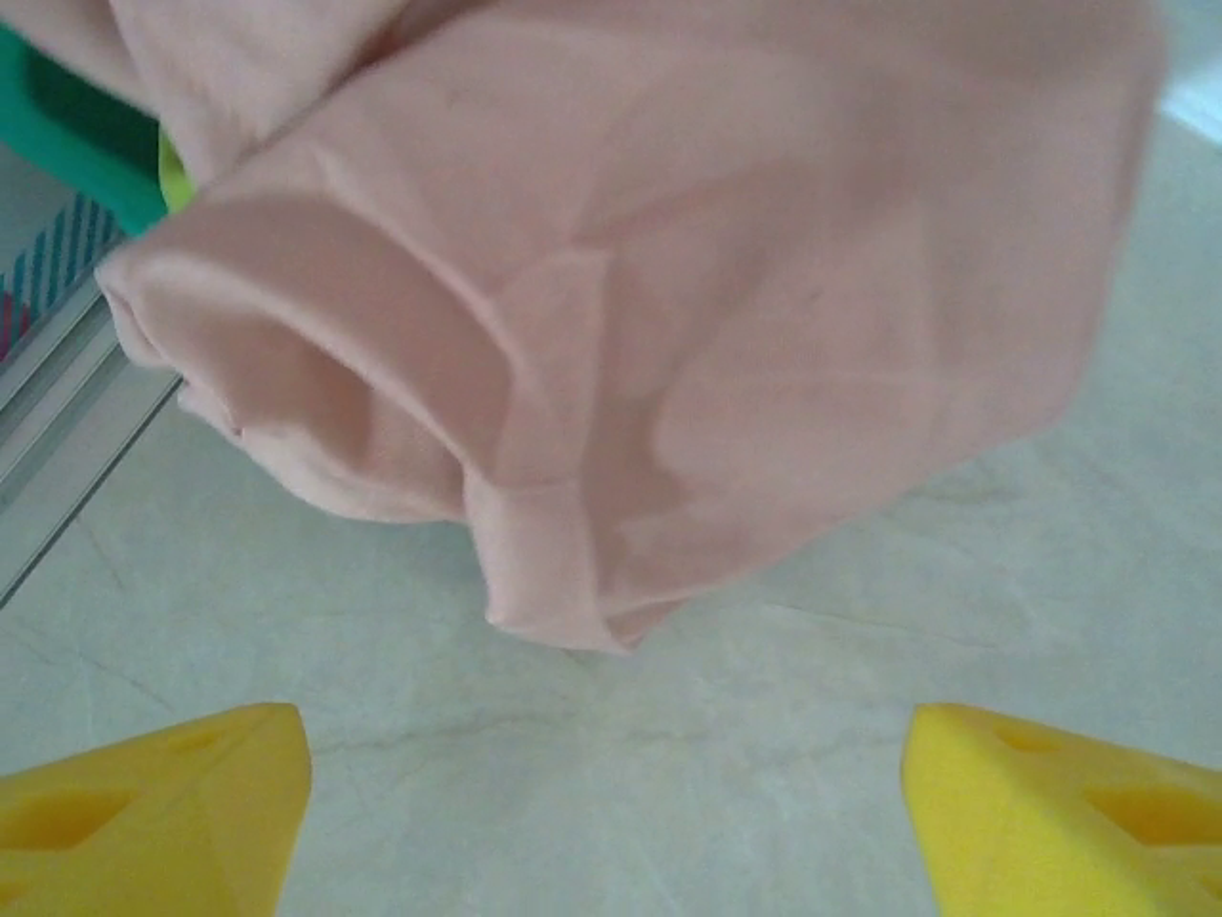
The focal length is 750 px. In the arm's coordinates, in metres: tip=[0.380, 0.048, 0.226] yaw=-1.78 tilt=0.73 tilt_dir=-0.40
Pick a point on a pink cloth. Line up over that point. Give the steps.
Pink cloth: at (642, 287)
Where the gripper would land: (514, 690)
Gap right in the picture ~ 0.007 m
Gap up in the picture ~ 0.066 m
Picture right, in the arm's axes = (cos(yaw), sin(yaw)) = (cos(-1.78), sin(-1.78)) = (-0.208, -0.978)
Picture up, in the arm's axes = (-sin(yaw), cos(yaw)) = (0.978, -0.208)
Move = gap right * picture right + gap up * picture up = 0.007 * (-0.208, -0.978) + 0.066 * (0.978, -0.208) = (0.063, -0.021) m
Goal = tip + move = (0.380, 0.048) + (0.063, -0.021) = (0.443, 0.027) m
Distance to move = sqrt(0.063**2 + (-0.021)**2) = 0.066 m
Lined up before the move (within 0.02 m)? 0.066 >= 0.02, so no
